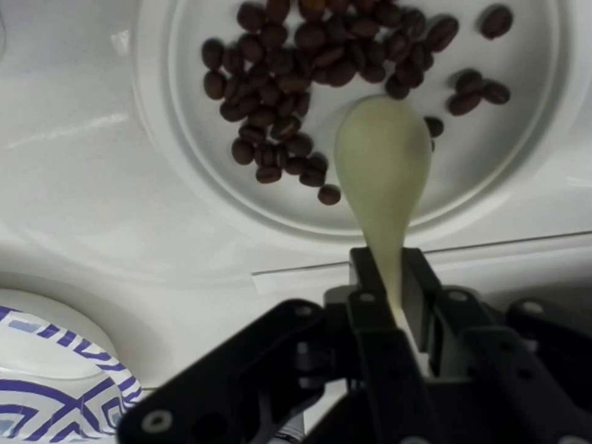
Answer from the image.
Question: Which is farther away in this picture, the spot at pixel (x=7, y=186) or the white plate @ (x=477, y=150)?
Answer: The spot at pixel (x=7, y=186)

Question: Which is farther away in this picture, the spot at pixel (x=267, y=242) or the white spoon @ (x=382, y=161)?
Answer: The spot at pixel (x=267, y=242)

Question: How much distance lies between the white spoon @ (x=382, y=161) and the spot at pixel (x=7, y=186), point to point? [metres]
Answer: 0.168 metres

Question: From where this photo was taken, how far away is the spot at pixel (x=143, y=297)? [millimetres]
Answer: 261 millimetres

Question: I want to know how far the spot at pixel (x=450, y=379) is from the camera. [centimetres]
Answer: 9.6 centimetres

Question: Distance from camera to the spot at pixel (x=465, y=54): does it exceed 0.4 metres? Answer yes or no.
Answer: No

